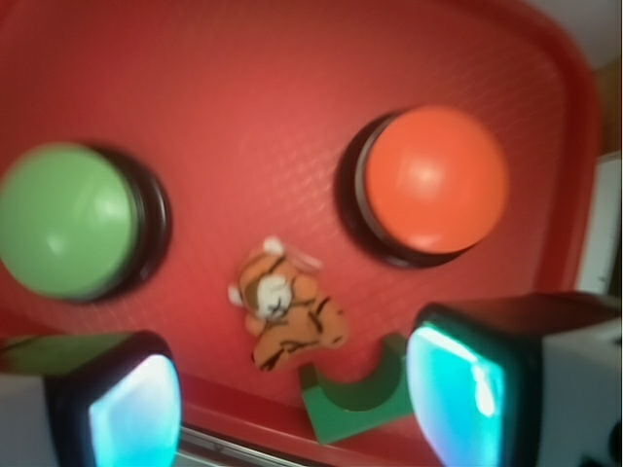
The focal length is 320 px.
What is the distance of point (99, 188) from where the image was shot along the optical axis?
14.0 cm

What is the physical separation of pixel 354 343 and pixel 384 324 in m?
0.020

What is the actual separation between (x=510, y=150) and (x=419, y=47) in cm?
8.7

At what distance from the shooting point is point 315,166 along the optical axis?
0.608ft

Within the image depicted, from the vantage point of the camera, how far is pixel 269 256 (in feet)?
0.536

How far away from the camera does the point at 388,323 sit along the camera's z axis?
0.181 metres

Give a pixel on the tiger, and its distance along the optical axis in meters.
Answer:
[286,316], 0.151 meters

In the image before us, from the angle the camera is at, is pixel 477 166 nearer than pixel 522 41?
Yes

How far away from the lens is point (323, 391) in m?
0.154

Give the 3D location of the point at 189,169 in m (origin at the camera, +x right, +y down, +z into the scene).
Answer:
(-0.060, -0.039, 0.180)

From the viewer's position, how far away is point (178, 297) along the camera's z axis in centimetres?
17.5

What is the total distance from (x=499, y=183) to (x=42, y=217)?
0.211 meters

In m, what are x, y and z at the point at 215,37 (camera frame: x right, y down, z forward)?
(-0.048, -0.120, 0.186)

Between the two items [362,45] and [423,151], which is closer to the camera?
[423,151]

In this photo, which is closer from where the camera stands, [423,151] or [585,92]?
[423,151]

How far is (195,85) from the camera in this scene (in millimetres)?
183

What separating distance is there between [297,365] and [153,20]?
22.1 cm

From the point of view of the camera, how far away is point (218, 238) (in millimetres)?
179
